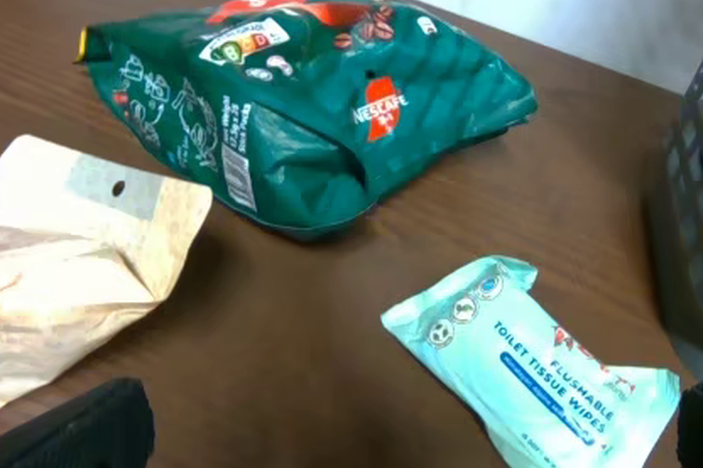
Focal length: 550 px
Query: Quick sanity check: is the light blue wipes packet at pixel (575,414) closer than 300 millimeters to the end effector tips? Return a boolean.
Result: True
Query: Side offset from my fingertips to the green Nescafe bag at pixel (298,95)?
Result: Left: 57 millimeters.
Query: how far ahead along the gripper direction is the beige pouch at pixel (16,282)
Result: 91 millimeters.
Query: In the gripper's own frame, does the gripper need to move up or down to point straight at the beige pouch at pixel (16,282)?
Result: Down.
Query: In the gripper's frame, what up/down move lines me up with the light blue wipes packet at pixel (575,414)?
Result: Down: 96 millimeters.
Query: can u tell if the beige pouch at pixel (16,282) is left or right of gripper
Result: Left.
